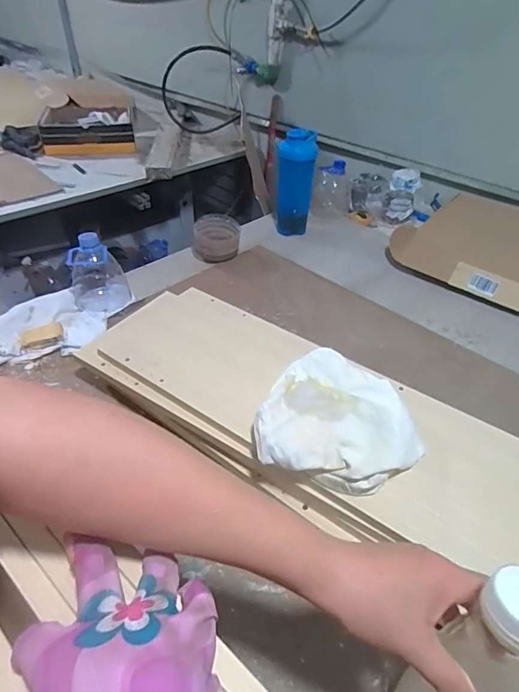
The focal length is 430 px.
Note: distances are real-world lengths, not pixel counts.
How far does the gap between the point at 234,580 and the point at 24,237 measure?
1.647 meters

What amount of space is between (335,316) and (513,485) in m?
0.416

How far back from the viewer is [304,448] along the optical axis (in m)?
0.446

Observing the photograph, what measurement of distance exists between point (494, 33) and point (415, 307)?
792mm

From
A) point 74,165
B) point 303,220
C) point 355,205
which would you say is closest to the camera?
point 303,220

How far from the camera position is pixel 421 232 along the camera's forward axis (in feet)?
3.135

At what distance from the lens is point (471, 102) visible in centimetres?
117.3

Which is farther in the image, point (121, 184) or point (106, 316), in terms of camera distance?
point (121, 184)

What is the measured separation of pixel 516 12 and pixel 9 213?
1.408 meters

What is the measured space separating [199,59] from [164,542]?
1730mm

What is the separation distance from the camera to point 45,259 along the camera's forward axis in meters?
1.669

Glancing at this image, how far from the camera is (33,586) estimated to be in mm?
259

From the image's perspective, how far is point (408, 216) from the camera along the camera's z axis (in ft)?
3.690

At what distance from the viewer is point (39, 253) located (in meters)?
1.717

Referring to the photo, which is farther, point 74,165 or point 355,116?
point 74,165

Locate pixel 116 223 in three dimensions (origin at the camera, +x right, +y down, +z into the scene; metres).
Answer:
(-0.599, -0.511, 1.797)

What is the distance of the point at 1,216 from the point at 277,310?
2.963ft

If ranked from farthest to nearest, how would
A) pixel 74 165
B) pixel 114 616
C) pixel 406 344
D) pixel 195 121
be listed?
pixel 195 121, pixel 74 165, pixel 406 344, pixel 114 616

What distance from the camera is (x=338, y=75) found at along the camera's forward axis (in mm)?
1274

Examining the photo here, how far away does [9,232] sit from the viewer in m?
1.637

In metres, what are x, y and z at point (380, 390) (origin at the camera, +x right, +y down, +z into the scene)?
(0.144, 0.053, 0.510)

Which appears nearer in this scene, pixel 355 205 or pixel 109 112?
pixel 355 205

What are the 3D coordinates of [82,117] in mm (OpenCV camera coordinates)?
(-619, -799, 1500)
